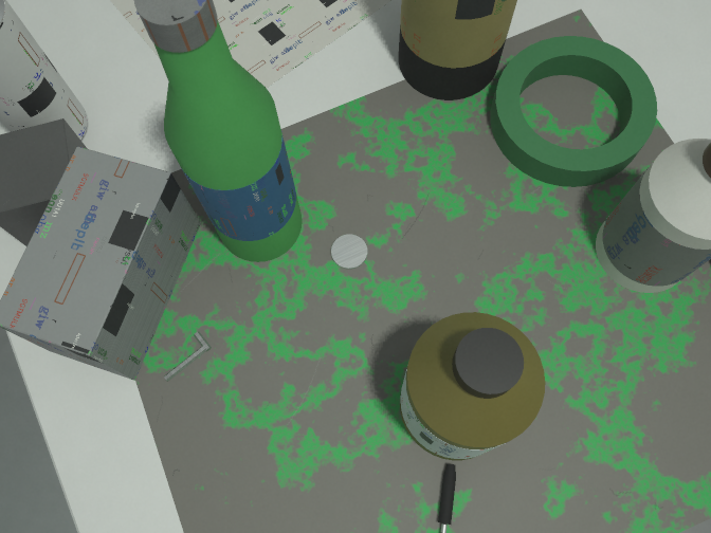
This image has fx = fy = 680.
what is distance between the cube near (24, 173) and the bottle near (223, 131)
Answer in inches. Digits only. 7.4
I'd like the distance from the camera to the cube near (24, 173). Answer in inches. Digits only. 17.2
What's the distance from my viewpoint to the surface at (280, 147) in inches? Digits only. 14.7
